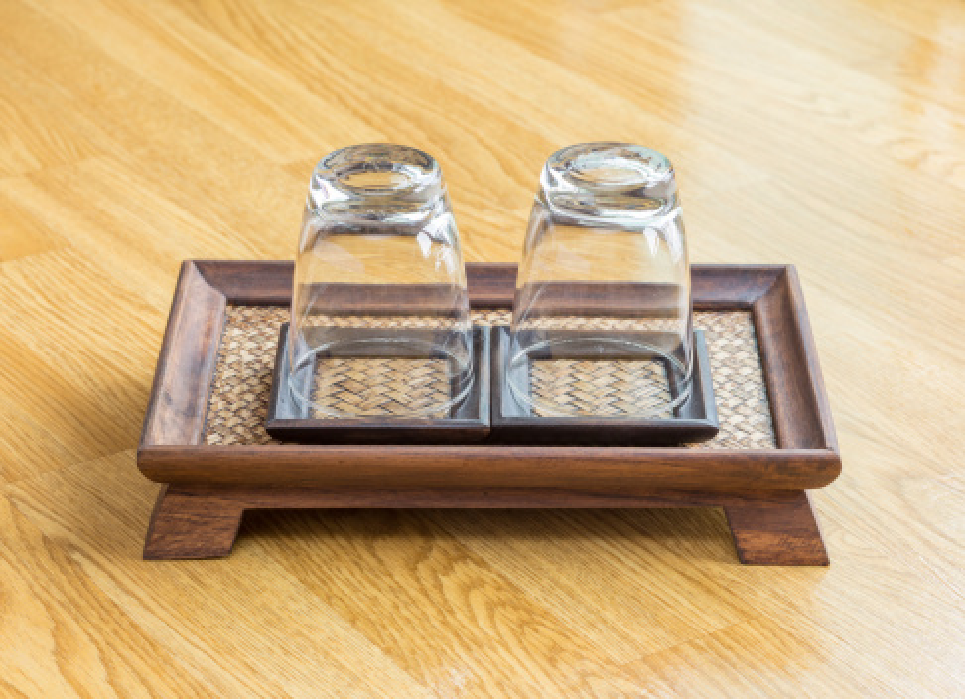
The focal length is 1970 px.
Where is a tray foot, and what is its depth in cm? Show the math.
Position in the image: (777, 531)
Opposite edges: (727, 519), (823, 543)
Span in the image = sqrt((823 - 727)^2 + (543 - 519)^2) = 99 px
Physical span ≈ 4.2 cm
Depth = focal length * physical span / span in the image = 1970 * 4.2 / 99 = 83.6 cm
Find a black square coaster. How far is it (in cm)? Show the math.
Position in the image: (600, 427)
Opposite edges: (493, 406), (715, 416)
Span in the image = sqrt((715 - 493)^2 + (416 - 406)^2) = 222 px
Physical span ≈ 9.4 cm
Depth = focal length * physical span / span in the image = 1970 * 9.4 / 222 = 83.4 cm
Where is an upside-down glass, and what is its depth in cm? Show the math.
Position in the image: (602, 286)
Opposite edges: (596, 416), (612, 143)
Span in the image = sqrt((612 - 596)^2 + (416 - 143)^2) = 273 px
Physical span ≈ 11.9 cm
Depth = focal length * physical span / span in the image = 1970 * 11.9 / 273 = 85.9 cm
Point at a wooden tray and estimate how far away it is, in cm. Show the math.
Position in the image: (483, 477)
Opposite edges: (149, 423), (828, 429)
Span in the image = sqrt((828 - 149)^2 + (429 - 423)^2) = 679 px
Physical span ≈ 29.0 cm
Depth = focal length * physical span / span in the image = 1970 * 29.0 / 679 = 84.1 cm
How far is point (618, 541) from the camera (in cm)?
86.2
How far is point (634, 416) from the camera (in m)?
0.844
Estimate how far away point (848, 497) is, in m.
0.891
